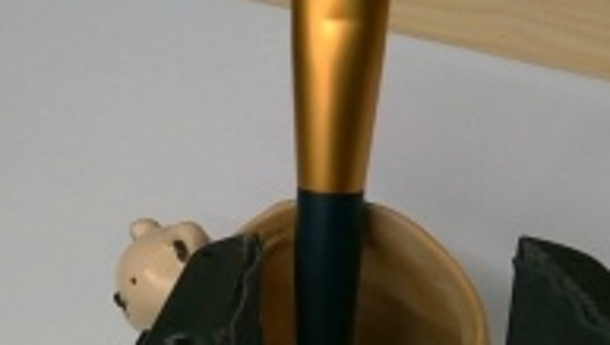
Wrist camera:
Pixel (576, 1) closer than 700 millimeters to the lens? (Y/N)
Y

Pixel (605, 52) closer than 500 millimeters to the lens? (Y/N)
Y

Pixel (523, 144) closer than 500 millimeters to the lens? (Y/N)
Y

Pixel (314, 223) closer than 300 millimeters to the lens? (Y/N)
Y

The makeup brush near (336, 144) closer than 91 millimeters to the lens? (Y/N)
N

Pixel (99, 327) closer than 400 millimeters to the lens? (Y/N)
Y

